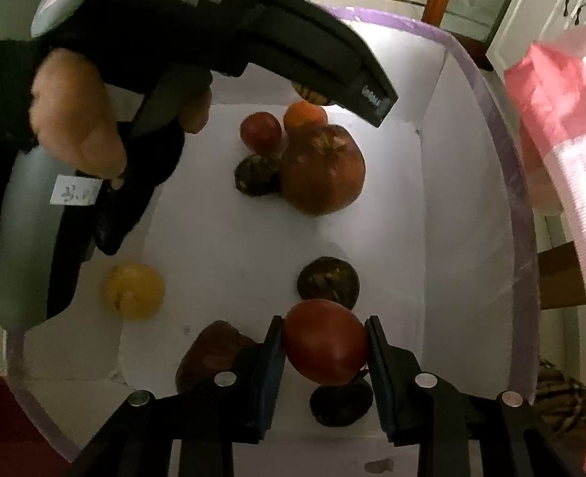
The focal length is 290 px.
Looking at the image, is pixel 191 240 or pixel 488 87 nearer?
pixel 488 87

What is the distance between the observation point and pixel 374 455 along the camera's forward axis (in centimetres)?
13.6

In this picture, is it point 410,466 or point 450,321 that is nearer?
point 410,466

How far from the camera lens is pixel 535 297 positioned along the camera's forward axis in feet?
0.28

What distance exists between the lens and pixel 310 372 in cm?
9.9

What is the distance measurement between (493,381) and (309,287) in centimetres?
12.9

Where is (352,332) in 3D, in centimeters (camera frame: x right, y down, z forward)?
(2.2, 3.5, 10.2)

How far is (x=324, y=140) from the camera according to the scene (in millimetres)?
196

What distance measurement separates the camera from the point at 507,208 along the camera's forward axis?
0.381 feet

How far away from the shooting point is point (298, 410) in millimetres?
180

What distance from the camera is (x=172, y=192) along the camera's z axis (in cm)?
25.1

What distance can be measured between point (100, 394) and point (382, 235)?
25.5cm

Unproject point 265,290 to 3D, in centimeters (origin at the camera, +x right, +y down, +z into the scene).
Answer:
(-2.1, 3.8, 21.5)

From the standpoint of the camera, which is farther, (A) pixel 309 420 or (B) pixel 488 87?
(A) pixel 309 420

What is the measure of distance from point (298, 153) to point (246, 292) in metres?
0.11

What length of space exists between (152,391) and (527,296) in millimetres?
253

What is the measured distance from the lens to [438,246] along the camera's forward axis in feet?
0.65

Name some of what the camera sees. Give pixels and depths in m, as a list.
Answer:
- pomegranate (323, 170): 0.191 m
- yellow fruit (135, 290): 0.189 m
- red tomato (325, 341): 0.098 m
- reddish-brown fruit (210, 355): 0.156 m
